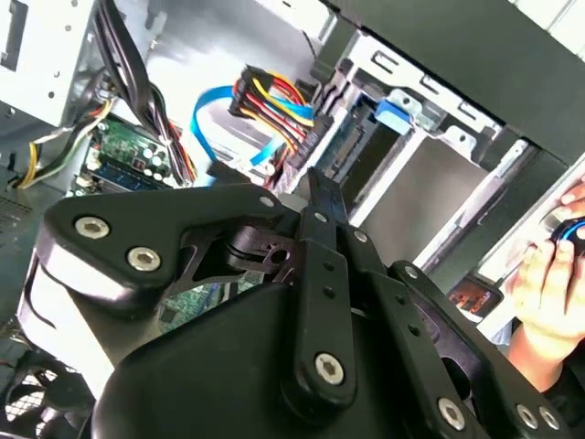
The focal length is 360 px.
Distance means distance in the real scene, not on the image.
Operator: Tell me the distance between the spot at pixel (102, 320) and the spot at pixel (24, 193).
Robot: 0.327m
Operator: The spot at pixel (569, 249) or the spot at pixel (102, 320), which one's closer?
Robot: the spot at pixel (102, 320)
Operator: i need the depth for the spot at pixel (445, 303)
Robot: 0.111m
